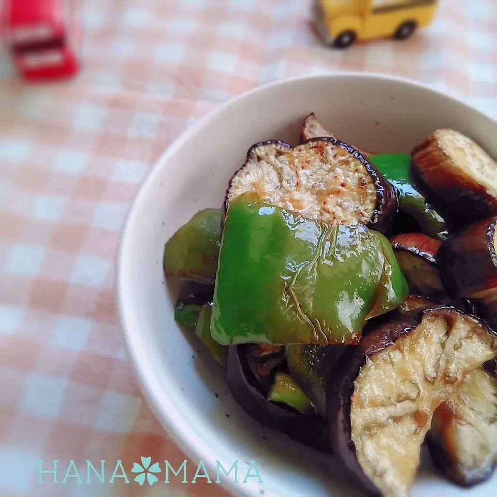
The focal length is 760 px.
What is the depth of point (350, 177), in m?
0.200
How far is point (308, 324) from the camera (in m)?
0.176
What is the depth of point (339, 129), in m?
0.237
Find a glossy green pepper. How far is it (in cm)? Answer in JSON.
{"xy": [299, 279], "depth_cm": 18.0}
